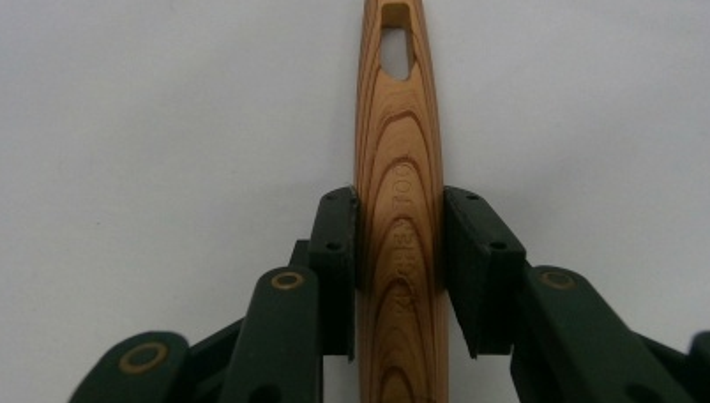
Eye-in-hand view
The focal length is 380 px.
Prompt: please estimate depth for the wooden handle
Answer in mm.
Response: Roughly 87 millimetres.

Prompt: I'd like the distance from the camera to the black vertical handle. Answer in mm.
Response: I don't see any black vertical handle in this image.

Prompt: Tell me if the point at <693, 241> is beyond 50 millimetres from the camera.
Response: Yes.

